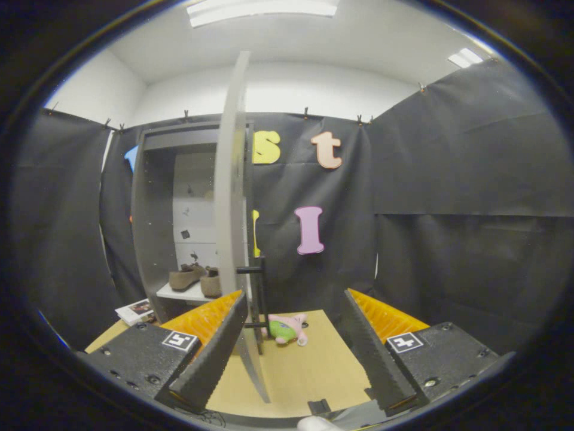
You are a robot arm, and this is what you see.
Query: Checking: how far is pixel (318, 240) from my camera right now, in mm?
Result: 1045 mm.
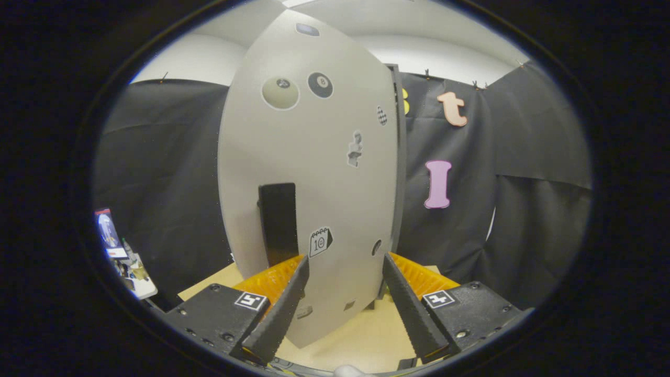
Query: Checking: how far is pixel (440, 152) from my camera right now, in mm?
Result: 773 mm.
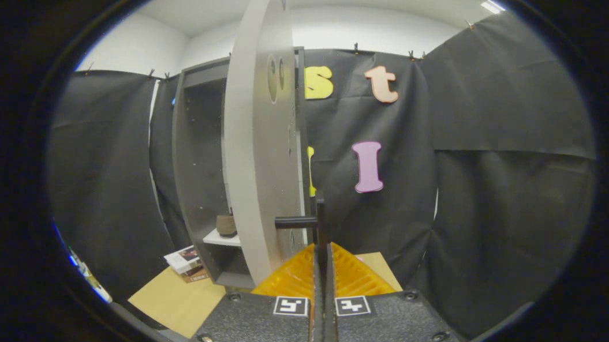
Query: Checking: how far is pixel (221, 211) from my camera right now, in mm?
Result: 702 mm.
